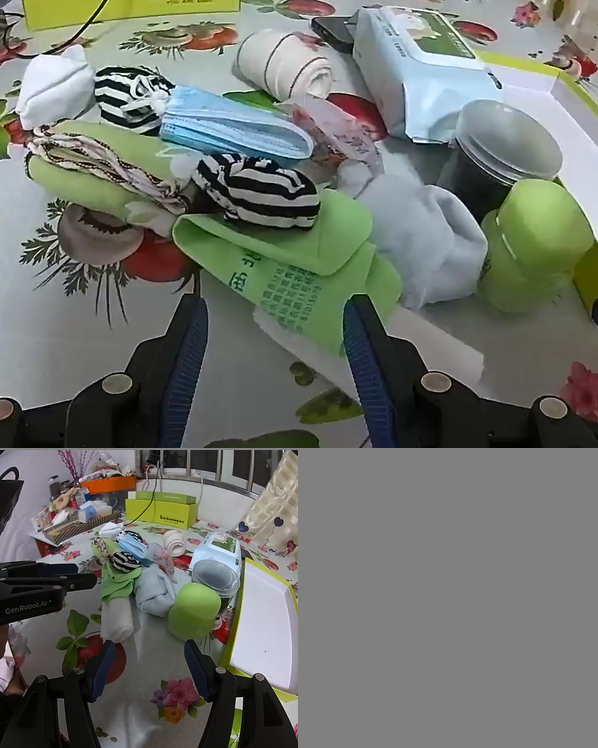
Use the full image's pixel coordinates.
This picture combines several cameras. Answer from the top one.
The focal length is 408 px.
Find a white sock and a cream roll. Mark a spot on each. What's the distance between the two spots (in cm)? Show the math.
White sock: at (53, 87), depth ≈ 24.4 cm
Cream roll: at (285, 67), depth ≈ 28.0 cm
Gap across the image ≈ 16.2 cm
Depth gap = 28.0 − 24.4 = 3.6 cm
Straight-line distance = √(gap across the image² + depth gap²) = √(16.2² + 3.6²) = 16.6 cm
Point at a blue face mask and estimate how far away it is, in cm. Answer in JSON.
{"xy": [234, 132], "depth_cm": 21.6}
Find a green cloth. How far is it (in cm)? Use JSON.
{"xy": [308, 269], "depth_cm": 16.6}
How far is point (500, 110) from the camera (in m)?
0.22
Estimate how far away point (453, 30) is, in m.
0.29
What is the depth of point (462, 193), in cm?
22.0
